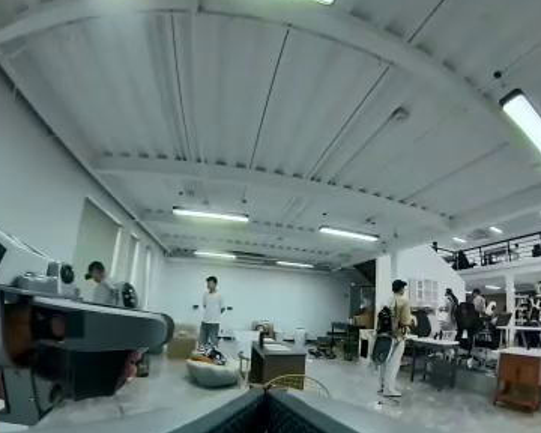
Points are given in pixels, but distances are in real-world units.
The spot at (x=98, y=143) lies at a distance from the spot at (x=136, y=142) of about 0.5 metres.
The picture puts the spot at (x=158, y=373) at a depth of 2.7 metres.
Seen from the camera, of the spot at (x=140, y=203) and the spot at (x=98, y=143) the further one is the spot at (x=140, y=203).
Behind the spot at (x=136, y=142), at a greater camera distance, sits the spot at (x=247, y=250), by 2.9 metres.
Of the spot at (x=424, y=218) and the spot at (x=275, y=244), the one farther from the camera is the spot at (x=275, y=244).
Between the spot at (x=158, y=373) and the spot at (x=424, y=218), the distance is 4.9 metres.
